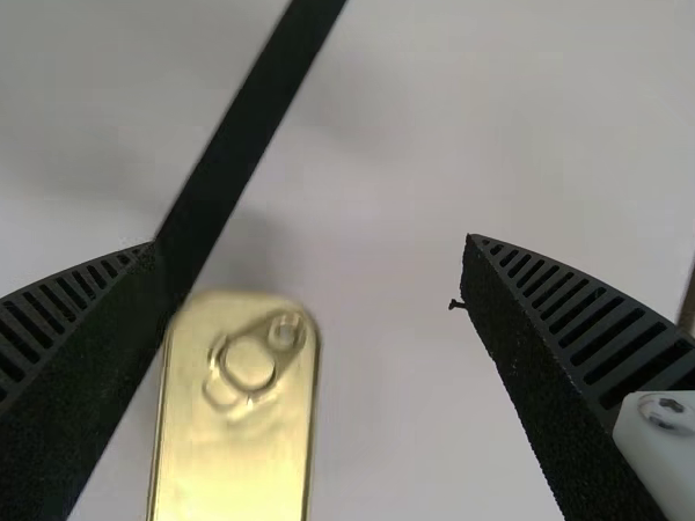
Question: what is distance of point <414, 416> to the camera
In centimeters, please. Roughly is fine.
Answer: It's about 23 centimeters away.

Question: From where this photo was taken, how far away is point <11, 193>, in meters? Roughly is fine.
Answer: The depth is 0.17 meters.

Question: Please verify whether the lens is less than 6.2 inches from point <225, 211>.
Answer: No

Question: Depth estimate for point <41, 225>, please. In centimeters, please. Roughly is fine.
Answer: It's roughly 18 centimeters from the lens.

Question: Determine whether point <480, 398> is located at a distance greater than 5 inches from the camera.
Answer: Yes

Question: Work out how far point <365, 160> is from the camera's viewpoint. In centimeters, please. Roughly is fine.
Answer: Roughly 23 centimeters from the viewpoint.

